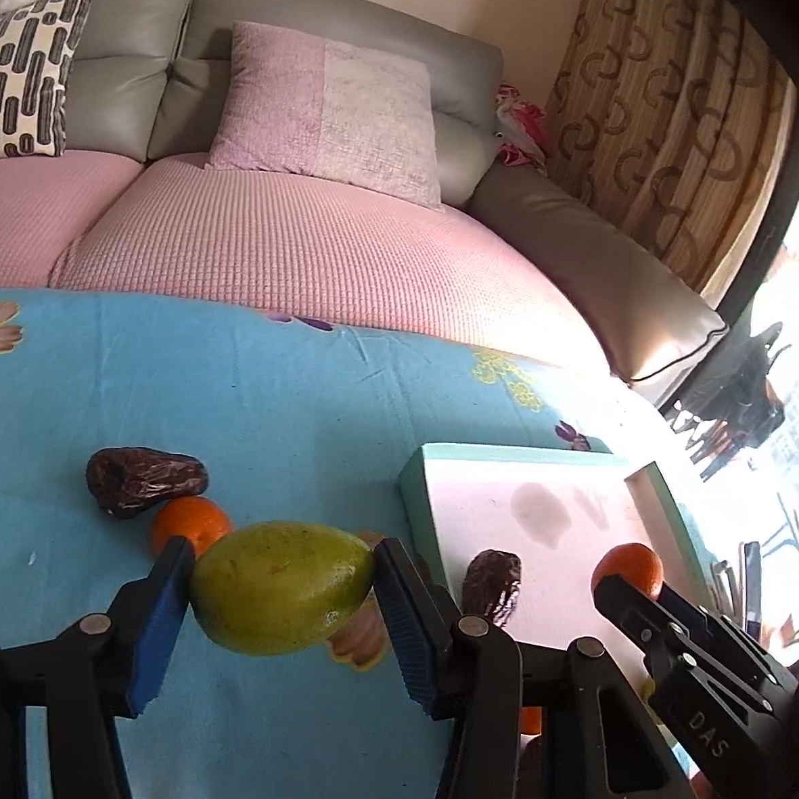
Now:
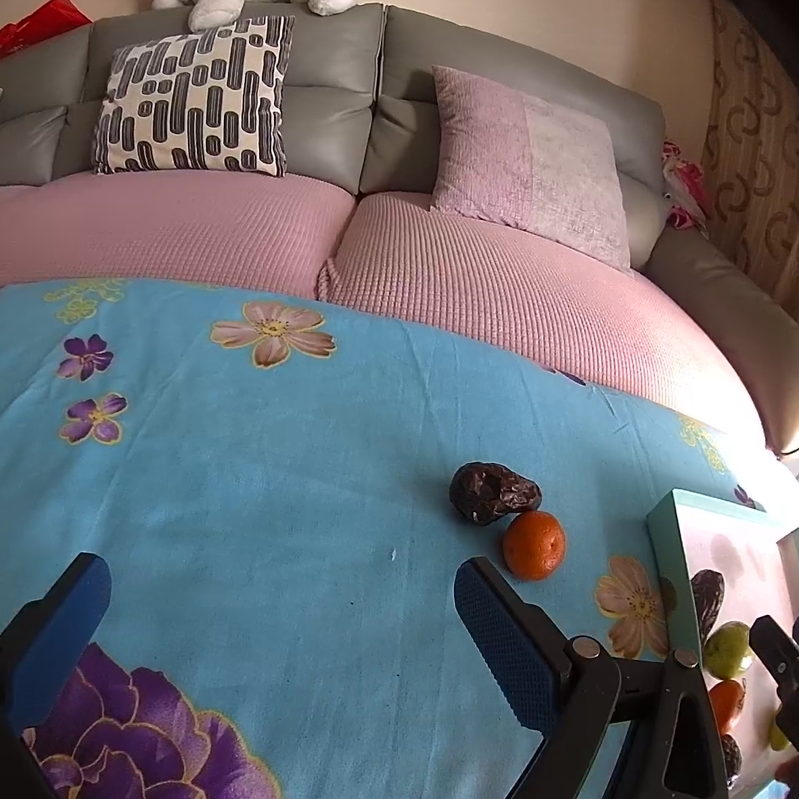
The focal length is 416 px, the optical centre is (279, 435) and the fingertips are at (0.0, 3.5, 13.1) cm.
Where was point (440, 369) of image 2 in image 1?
[126, 341]
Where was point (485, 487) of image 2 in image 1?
[109, 477]
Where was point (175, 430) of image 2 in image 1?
out of view
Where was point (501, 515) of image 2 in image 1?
[141, 507]
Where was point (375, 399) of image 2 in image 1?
[45, 389]
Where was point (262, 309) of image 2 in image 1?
out of view
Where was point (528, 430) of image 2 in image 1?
[223, 395]
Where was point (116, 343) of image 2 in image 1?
out of view
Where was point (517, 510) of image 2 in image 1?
[160, 499]
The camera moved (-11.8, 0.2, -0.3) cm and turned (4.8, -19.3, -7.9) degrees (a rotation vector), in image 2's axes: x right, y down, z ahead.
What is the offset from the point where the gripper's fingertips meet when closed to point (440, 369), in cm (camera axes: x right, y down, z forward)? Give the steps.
In image 1: (126, 341)
Lens distortion: too large to triangulate
Depth ≈ 28.3 cm
Right of the camera ≈ 11.6 cm
Down from the camera ≈ -4.8 cm
Offset = (right, down, depth) - fingertips = (11.6, -4.8, 28.3) - (0.0, 3.5, 13.1) = (11.6, -8.3, 15.2) cm
Would the fingertips close on that exact spot? no
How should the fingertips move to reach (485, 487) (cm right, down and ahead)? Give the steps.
In image 1: (109, 477)
Lens distortion: too large to triangulate
Depth ≈ 18.6 cm
Right of the camera ≈ 10.1 cm
Down from the camera ≈ 2.6 cm
Offset = (right, down, depth) - fingertips = (10.1, 2.6, 18.6) - (0.0, 3.5, 13.1) = (10.1, -0.9, 5.5) cm
Would the fingertips close on that exact spot? no
